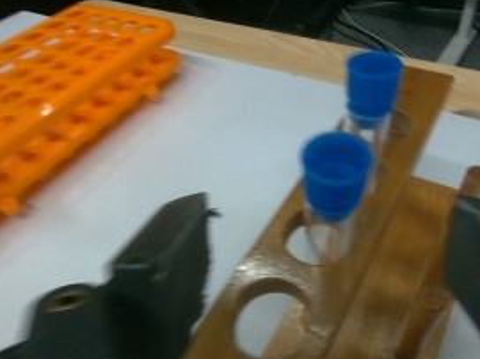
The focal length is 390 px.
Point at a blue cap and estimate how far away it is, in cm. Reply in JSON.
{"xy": [338, 157], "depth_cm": 9.0}
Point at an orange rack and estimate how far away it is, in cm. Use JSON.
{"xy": [8, 114], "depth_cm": 25.1}
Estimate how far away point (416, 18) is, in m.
1.692
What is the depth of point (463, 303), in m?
0.086
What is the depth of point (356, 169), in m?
0.088
